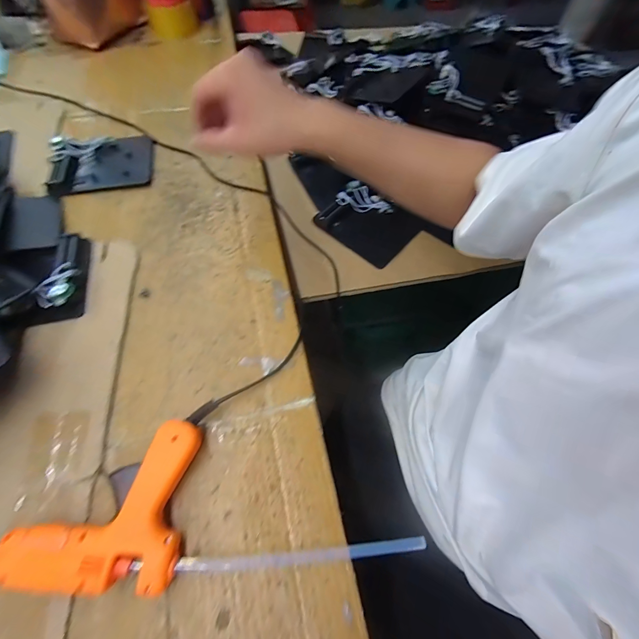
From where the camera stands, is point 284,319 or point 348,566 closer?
point 348,566

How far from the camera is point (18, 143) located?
1.507 ft

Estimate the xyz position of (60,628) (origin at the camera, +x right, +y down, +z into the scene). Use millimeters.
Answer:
(-178, 213, 217)

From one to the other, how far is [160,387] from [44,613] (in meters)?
0.168

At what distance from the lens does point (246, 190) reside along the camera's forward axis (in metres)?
0.442

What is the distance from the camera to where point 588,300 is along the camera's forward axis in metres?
0.160

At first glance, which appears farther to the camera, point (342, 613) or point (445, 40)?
point (445, 40)

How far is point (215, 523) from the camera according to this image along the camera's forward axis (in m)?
0.250

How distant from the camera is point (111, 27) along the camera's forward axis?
25.50 inches

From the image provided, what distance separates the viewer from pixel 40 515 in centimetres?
24.2

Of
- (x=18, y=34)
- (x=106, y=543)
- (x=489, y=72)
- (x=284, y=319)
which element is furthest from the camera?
(x=18, y=34)

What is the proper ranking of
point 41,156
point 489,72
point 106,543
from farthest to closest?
point 489,72
point 41,156
point 106,543

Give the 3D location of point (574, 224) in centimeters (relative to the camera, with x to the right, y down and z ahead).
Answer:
(14.0, -5.2, 17.3)

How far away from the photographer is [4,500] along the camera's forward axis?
24.6 centimetres

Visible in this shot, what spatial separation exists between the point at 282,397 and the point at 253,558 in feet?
0.409

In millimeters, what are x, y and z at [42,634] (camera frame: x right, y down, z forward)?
(-188, 214, 215)

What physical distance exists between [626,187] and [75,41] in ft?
3.139

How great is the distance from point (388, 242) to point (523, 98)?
1.219 ft

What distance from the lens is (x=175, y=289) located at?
0.357m

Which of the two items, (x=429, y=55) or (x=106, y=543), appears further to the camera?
(x=429, y=55)

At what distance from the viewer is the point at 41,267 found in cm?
33.8

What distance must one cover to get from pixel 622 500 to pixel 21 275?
1.661 feet
